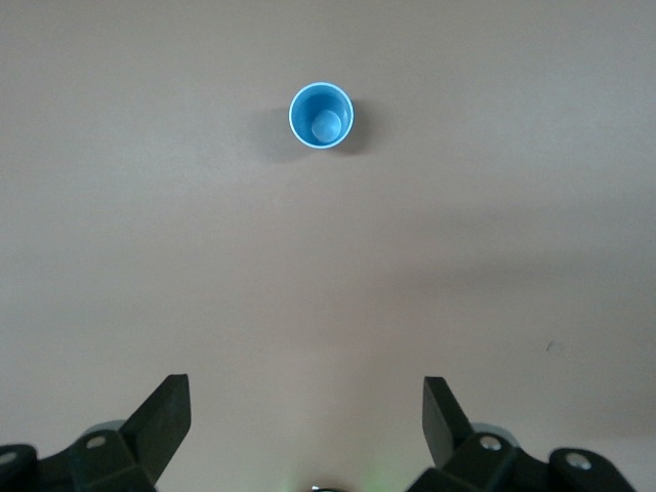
If I'm looking through this camera, how far away is the blue cup at pixel (321, 116)? Tell me briefly. 57.5 centimeters.
Camera distance of the point at (606, 228)? Tell me briefly. Close to 59.9 centimeters.
What's the straight distance from the blue cup at pixel (321, 116) over to the point at (213, 352)? Tell me briefly. roughly 40.8 centimeters
How far off is the point at (253, 238) from whoever took this picture? Tell me briefly. Depth: 61.4 centimeters.
Estimate the distance that separates the point at (93, 187) and the point at (253, 238). Tell me briefly. approx 25.8 centimeters
What depth does the camera see the point at (452, 300) at? Tell me briefly. 62.3 centimeters from the camera.
Range to the point at (472, 364)? Tell me briefly. Somewhere near 64.1 centimeters.
